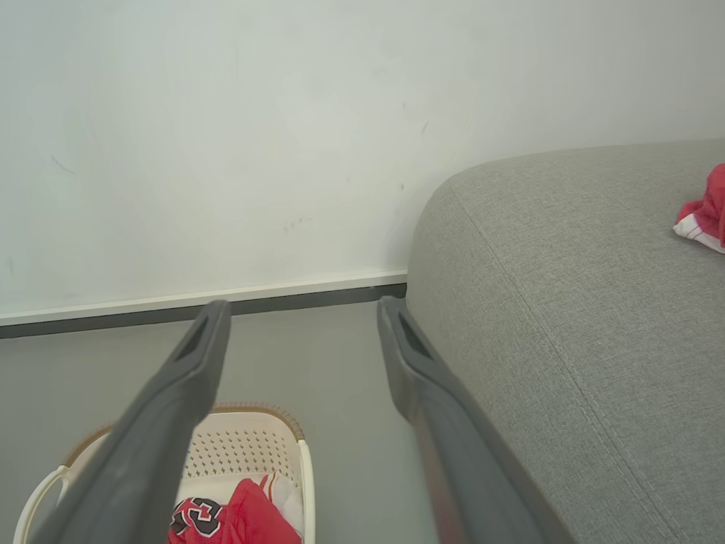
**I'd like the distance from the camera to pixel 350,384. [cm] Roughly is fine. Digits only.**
62

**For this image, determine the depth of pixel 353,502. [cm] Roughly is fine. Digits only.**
48

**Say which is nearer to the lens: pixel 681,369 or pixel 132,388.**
pixel 681,369

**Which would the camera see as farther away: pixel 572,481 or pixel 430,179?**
pixel 430,179

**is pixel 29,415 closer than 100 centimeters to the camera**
Yep.

